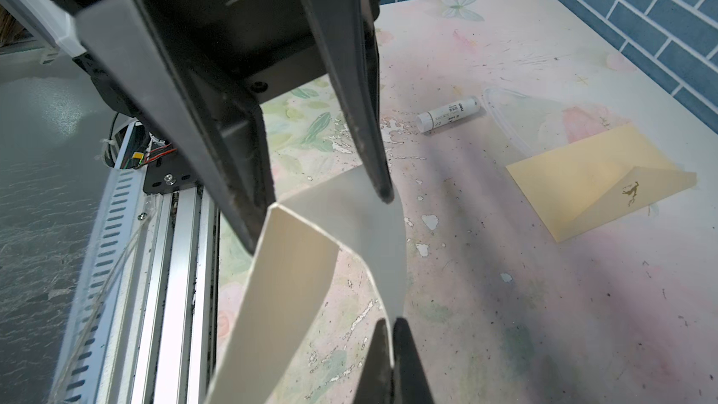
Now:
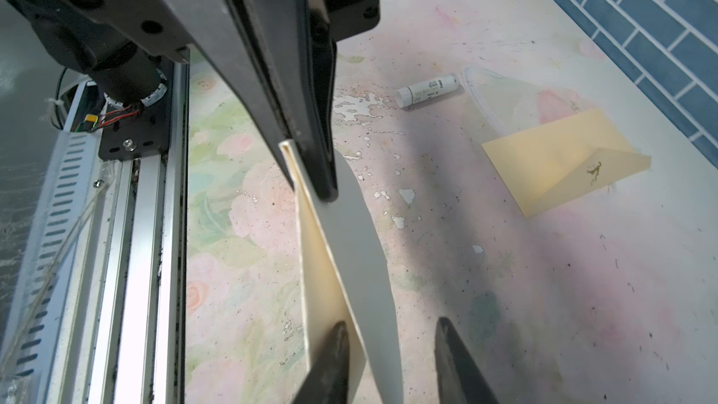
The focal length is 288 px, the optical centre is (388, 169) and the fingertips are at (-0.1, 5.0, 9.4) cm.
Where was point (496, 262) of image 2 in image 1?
[527, 291]
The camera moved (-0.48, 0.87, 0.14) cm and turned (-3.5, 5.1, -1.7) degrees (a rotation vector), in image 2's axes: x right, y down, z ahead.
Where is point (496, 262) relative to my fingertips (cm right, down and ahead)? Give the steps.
Match in image 1: (527, 291)
Lens distortion: small
With the camera's turn undone = (527, 291) rotated by (3.5, -5.1, 1.7) degrees = (491, 270)
Parallax in y = 270 - 262 = 8 px, too small to triangulate
Depth by eye ≈ 32.6 cm
Right of the camera ≈ 12.3 cm
Down from the camera ≈ 9.7 cm
Offset = (right, down, depth) - fingertips = (12.3, 9.7, 32.6) - (-0.1, 5.0, 9.4) = (12.4, 4.7, 23.2) cm
Between the fingers? no
